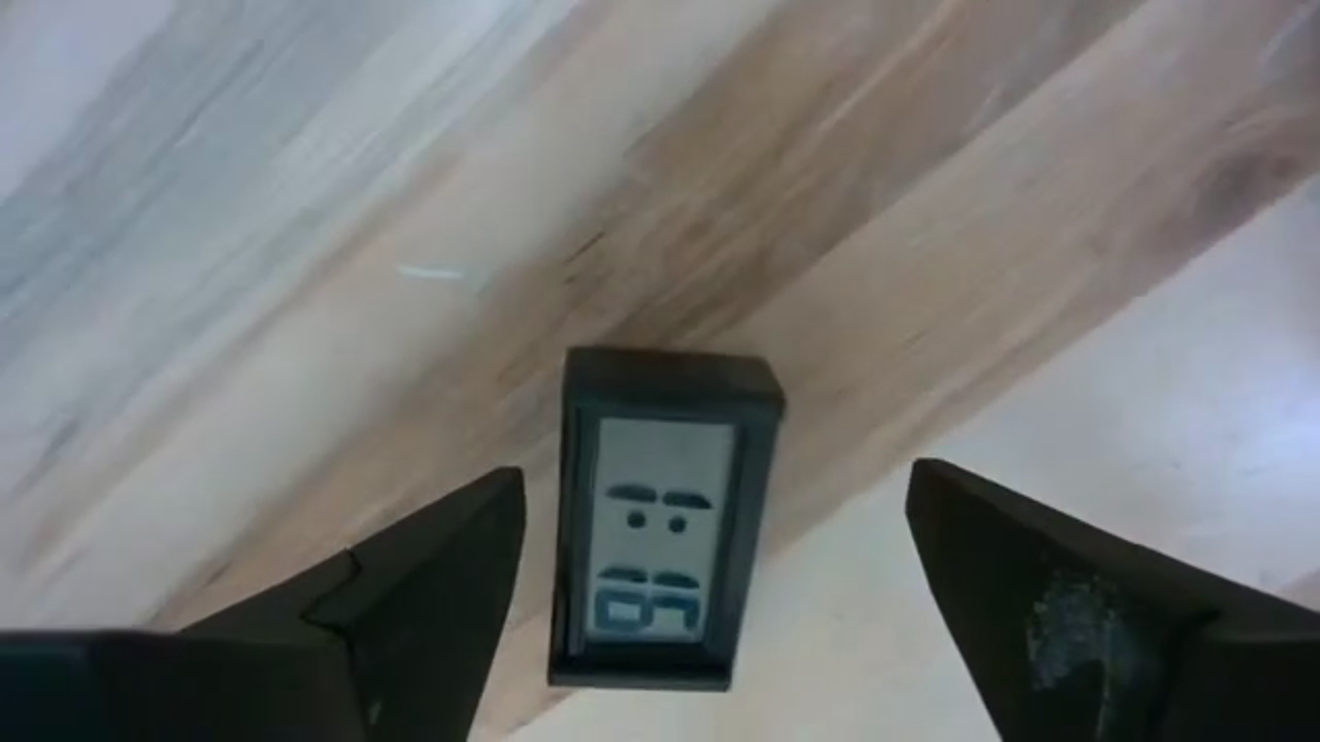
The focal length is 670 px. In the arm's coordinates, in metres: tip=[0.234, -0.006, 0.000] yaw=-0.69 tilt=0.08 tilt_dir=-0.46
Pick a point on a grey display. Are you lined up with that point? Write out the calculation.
Grey display: pixel (665, 514)
Spot straight below the gripper: (726, 494)
Error right in the picture ~ -0.011 m
Error up in the picture ~ 0.001 m
Picture right, in the arm's axes = (cos(yaw), sin(yaw)) = (cos(-0.69), sin(-0.69)) = (0.771, -0.637)
Picture up, in the arm's axes = (-sin(yaw), cos(yaw)) = (0.637, 0.771)
Move = error right * picture right + error up * picture up = -0.011 * (0.771, -0.637) + 0.001 * (0.637, 0.771) = (-0.008, 0.008) m
New position = tip + move = (0.234, -0.006) + (-0.008, 0.008) = (0.226, 0.002) m
Length of the move = sqrt((-0.008)**2 + 0.008**2) = 0.011 m
Lined up (within 0.02 m)? 0.011 < 0.02, so yes
